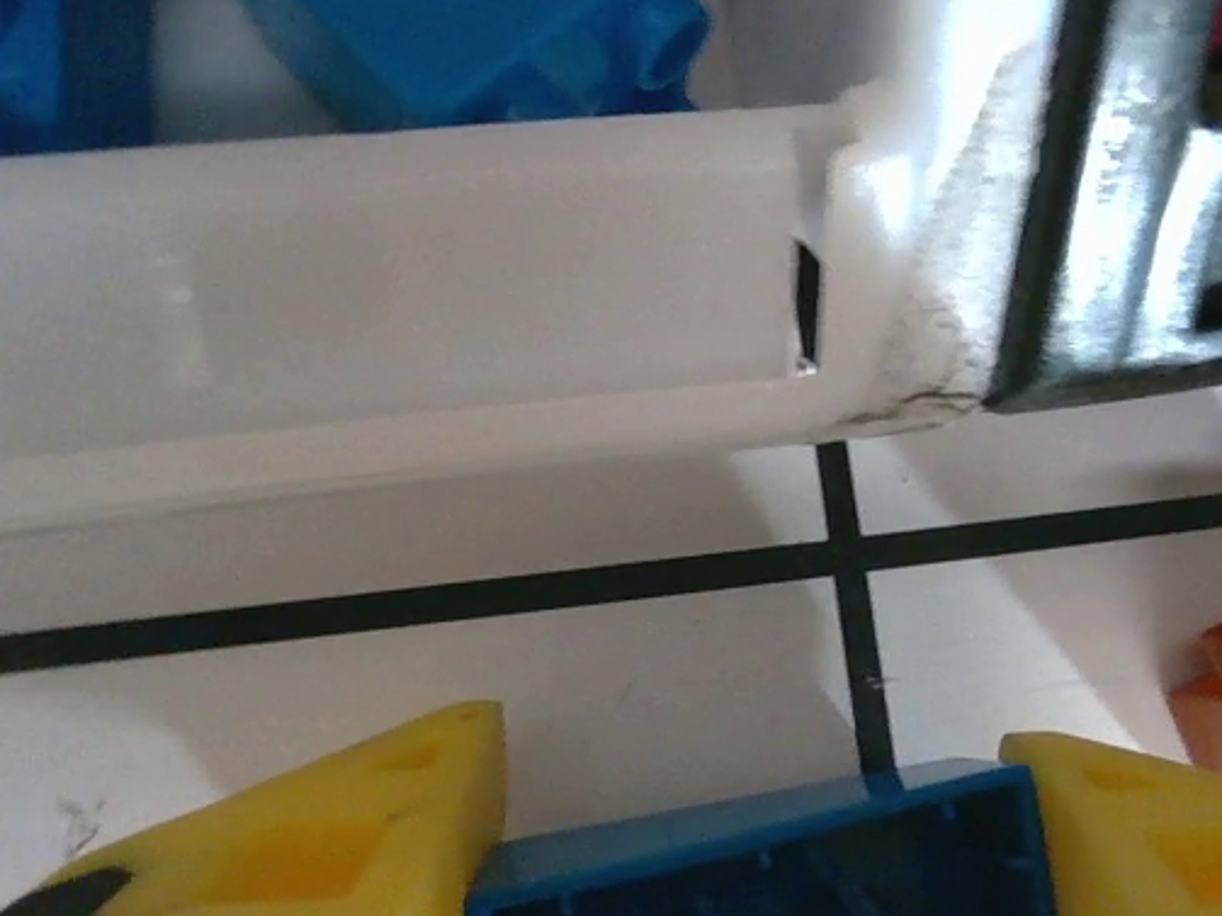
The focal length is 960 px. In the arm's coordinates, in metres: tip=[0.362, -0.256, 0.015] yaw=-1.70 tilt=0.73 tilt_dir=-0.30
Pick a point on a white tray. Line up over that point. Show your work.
White tray: at (385, 292)
Where the gripper would land: (758, 771)
Gap right in the picture ~ -0.031 m
Gap up in the picture ~ 0.033 m
Picture right, in the arm's axes = (cos(yaw), sin(yaw)) = (cos(-1.70), sin(-1.70)) = (-0.129, -0.992)
Picture up, in the arm's axes = (-sin(yaw), cos(yaw)) = (0.992, -0.129)
Move = gap right * picture right + gap up * picture up = -0.031 * (-0.129, -0.992) + 0.033 * (0.992, -0.129) = (0.037, 0.026) m
Target = tip + move = (0.362, -0.256) + (0.037, 0.026) = (0.399, -0.230) m
Distance to move = sqrt(0.037**2 + 0.026**2) = 0.045 m
Lined up before the move (within 0.02 m)? 0.045 >= 0.02, so no
